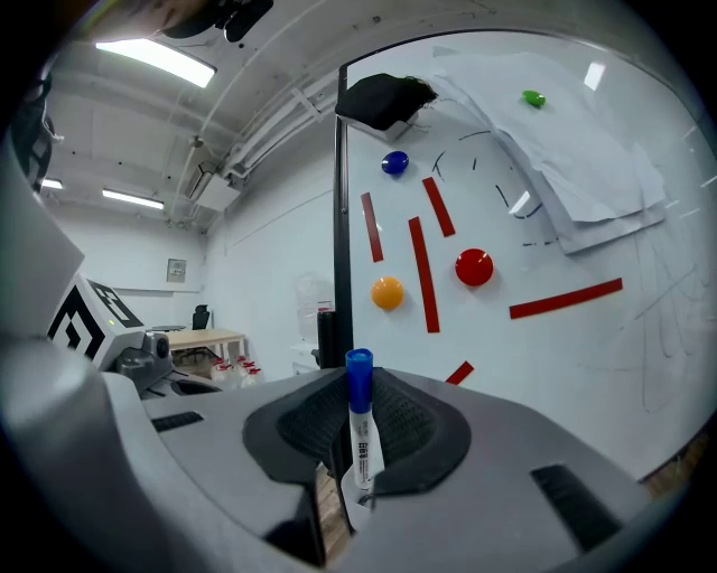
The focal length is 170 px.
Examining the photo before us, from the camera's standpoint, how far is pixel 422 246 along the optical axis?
0.14 m

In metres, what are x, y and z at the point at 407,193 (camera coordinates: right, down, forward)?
(0.047, -0.093, 0.153)

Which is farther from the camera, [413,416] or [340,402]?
[340,402]

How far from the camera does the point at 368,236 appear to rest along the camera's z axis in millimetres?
171

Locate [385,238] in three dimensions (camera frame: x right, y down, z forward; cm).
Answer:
(2.5, -4.6, 16.1)

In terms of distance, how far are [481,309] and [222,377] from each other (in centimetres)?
218.1

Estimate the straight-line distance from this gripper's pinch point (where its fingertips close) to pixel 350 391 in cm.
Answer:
1.8

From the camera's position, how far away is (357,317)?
17.1cm

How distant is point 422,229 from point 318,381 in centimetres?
14.4

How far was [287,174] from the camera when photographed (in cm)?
178.8

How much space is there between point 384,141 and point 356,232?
4.82 inches

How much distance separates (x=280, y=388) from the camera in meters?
0.07

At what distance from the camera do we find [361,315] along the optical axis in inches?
6.66

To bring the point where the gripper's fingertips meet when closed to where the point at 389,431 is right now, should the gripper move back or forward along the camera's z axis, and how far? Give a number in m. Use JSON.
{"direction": "back", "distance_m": 0.029}

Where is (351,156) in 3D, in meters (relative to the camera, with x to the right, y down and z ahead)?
(-0.012, -0.170, 0.189)

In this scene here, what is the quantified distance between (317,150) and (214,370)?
8.800ft

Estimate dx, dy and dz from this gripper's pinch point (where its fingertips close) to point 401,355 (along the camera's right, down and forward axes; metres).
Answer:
(0.045, 0.012, 0.041)

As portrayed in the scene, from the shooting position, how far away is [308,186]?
1569 mm

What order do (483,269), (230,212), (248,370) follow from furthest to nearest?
(230,212) → (248,370) → (483,269)

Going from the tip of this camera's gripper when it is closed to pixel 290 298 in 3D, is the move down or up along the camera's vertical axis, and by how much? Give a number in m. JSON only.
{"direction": "down", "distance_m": 0.069}

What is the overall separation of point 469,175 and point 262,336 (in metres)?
2.18

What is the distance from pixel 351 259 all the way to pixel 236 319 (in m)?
2.73

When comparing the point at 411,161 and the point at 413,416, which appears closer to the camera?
the point at 413,416

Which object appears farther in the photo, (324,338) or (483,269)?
(324,338)

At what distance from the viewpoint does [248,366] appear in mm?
1521

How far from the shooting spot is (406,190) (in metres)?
0.15

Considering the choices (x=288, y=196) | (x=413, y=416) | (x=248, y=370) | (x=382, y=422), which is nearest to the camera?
(x=413, y=416)
